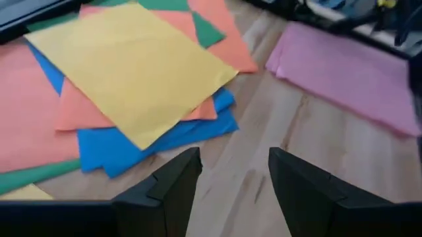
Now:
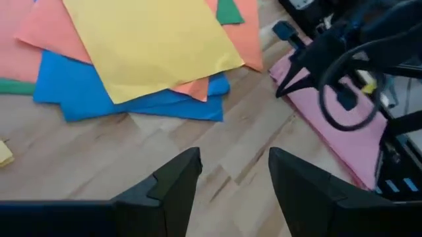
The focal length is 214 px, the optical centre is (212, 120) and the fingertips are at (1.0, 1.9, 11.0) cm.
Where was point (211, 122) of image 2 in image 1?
[228, 134]
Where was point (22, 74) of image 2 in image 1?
[68, 155]
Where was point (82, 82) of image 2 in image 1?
[112, 143]
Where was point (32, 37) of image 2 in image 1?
[66, 124]
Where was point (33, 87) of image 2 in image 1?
[79, 161]
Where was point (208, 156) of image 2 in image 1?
[238, 164]
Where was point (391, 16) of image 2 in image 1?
out of view
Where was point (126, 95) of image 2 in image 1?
[149, 140]
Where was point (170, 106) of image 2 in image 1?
[188, 134]
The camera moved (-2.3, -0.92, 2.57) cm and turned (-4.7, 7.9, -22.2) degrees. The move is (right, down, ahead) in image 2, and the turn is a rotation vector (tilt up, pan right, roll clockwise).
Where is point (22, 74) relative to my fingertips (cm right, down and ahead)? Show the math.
Same point in image 1: (68, 155)
Lens distortion: small
Corrected for the turn = (68, 155) rotated by (4.7, -7.9, 22.2) degrees = (21, 71)
Shift in y = 71 - 74 = -3 px, too small to triangulate
Depth by eye: about 22.0 cm
Right of the camera: about -19.9 cm
Down from the camera: about -4.8 cm
Offset = (right, down, depth) - fingertips = (-19.9, -4.8, 22.0) - (1.0, 1.9, 11.0) = (-20.9, -6.7, 11.0) cm
Is that point where the fingertips would close? no
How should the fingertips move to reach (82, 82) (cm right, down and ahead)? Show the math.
Same point in image 1: (112, 143)
Lens distortion: small
Corrected for the turn = (112, 143) rotated by (4.7, -7.9, 22.2) degrees = (76, 78)
Shift in x = 76 - 82 = -6 px, too small to triangulate
Depth by eye: about 24.4 cm
Right of the camera: about -15.0 cm
Down from the camera: about -4.4 cm
Offset = (right, down, depth) - fingertips = (-15.0, -4.4, 24.4) - (1.0, 1.9, 11.0) = (-16.0, -6.3, 13.4) cm
Is that point where the fingertips would close? no
